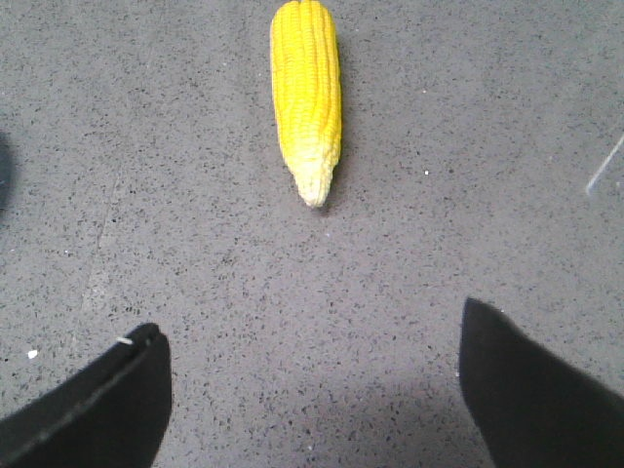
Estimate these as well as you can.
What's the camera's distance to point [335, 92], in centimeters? The camera is 33.4 cm from point [335, 92].
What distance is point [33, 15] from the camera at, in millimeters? About 436 mm from the camera.
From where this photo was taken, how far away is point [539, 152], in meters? Roughly 0.351 m from the viewpoint.
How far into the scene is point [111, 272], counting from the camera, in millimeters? I'd estimate 301 mm.
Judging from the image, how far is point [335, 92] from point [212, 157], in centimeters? My estimate is 10.0 cm.
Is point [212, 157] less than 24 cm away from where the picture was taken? No.
